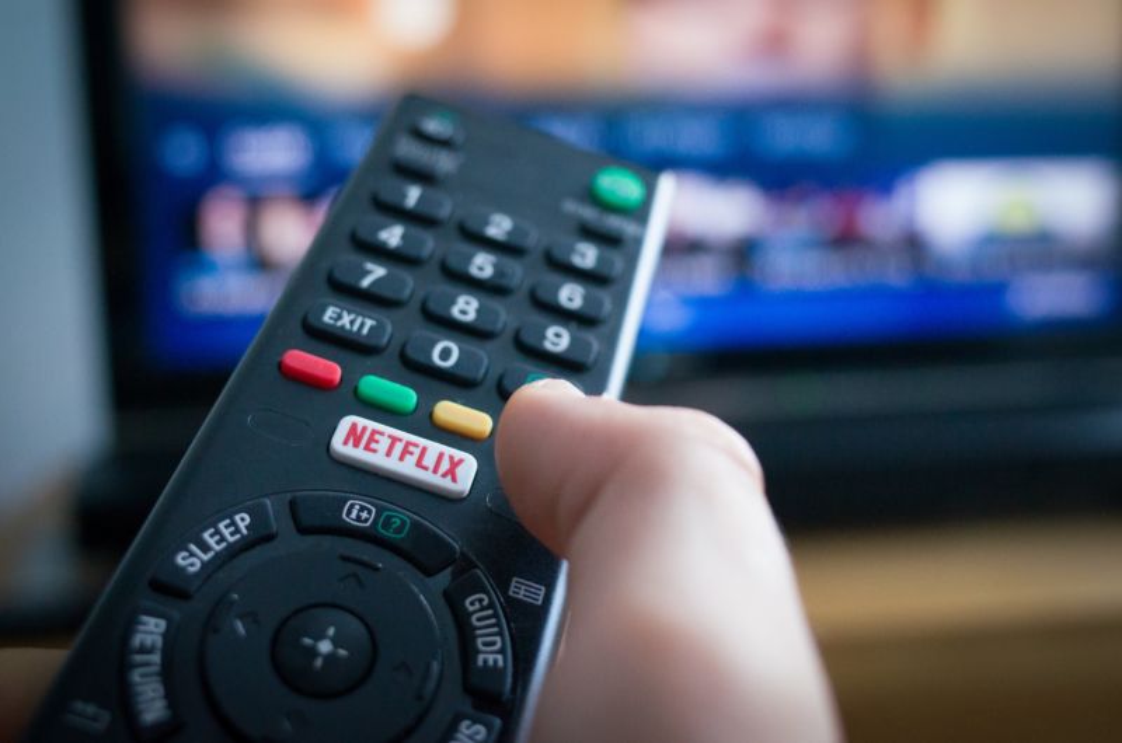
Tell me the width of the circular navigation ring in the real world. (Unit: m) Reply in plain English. It's about 0.024 m across.
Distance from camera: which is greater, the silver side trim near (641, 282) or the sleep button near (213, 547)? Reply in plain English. The silver side trim.
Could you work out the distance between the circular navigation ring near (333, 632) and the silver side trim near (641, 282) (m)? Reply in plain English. roughly 0.062 m
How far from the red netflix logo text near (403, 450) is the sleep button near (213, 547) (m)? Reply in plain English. Estimated: 0.024 m.
